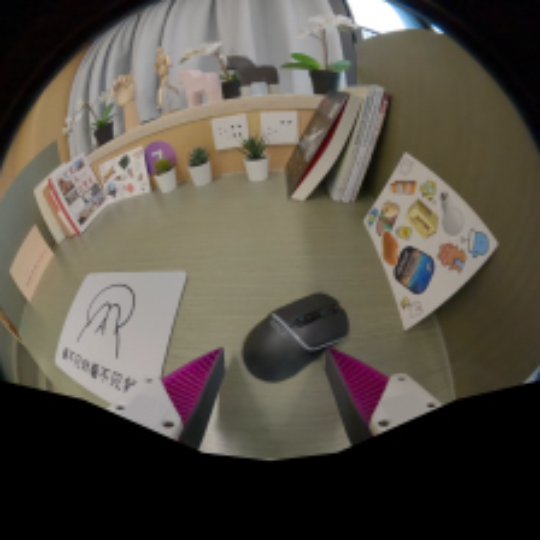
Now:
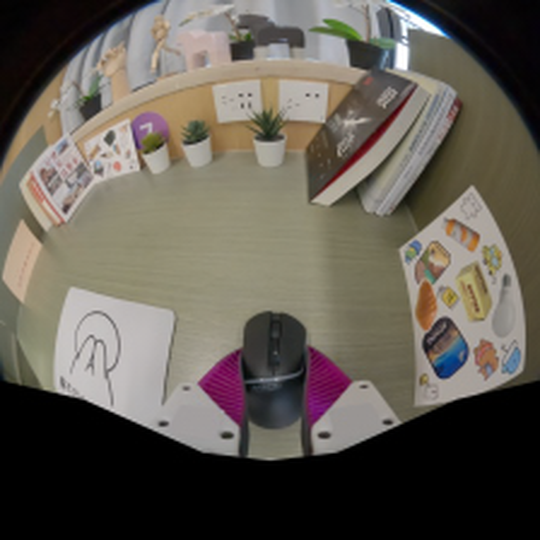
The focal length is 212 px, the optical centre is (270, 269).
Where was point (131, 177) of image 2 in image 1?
[142, 198]
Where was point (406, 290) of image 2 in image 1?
[372, 245]
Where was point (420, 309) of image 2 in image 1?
[386, 252]
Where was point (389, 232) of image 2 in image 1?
[354, 212]
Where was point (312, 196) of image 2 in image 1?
[289, 194]
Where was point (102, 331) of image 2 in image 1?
[118, 297]
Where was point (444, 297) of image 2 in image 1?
[401, 234]
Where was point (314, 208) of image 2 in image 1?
[294, 204]
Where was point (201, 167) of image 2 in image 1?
[203, 186]
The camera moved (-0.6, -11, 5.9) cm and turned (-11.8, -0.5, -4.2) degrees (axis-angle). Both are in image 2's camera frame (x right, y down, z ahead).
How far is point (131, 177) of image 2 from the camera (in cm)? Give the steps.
Same point in image 1: (142, 198)
Lens distortion: too large to triangulate
Depth ~ 39.1 cm
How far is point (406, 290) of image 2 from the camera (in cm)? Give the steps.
Same point in image 1: (372, 245)
Lens distortion: too large to triangulate
Depth ~ 22.3 cm
